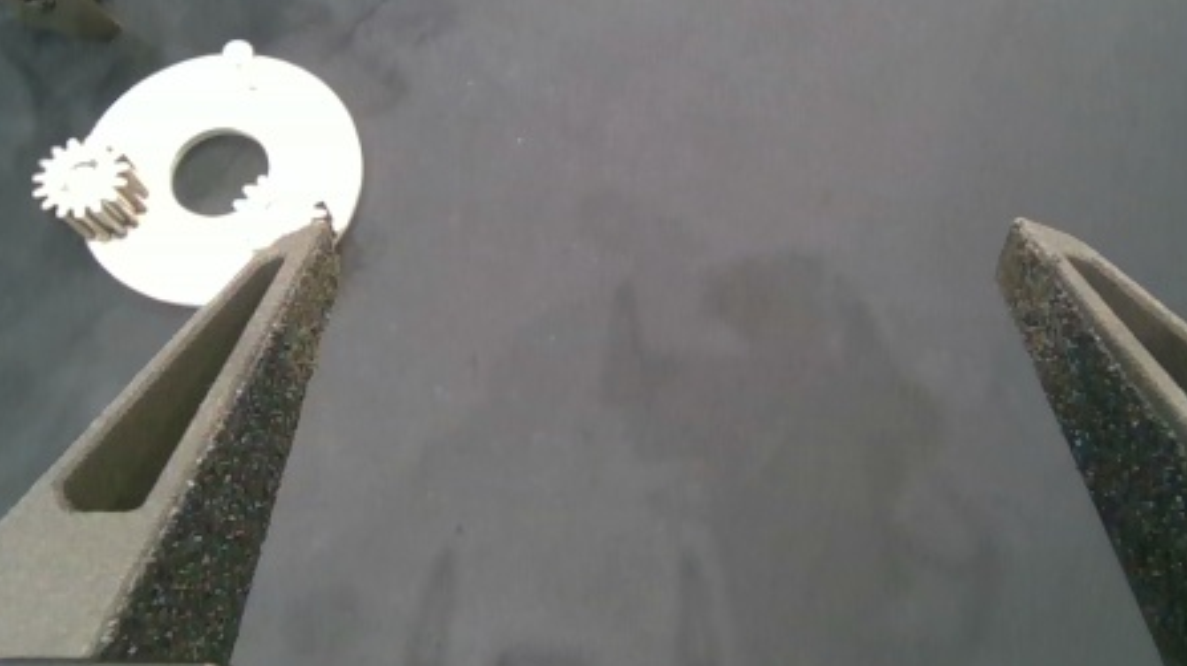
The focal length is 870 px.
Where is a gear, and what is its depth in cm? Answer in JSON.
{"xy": [88, 189], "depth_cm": 40.2}
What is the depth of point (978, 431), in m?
0.406
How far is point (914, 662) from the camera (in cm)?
36.9
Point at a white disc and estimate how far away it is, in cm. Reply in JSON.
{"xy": [232, 91], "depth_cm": 43.7}
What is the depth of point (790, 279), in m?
0.428
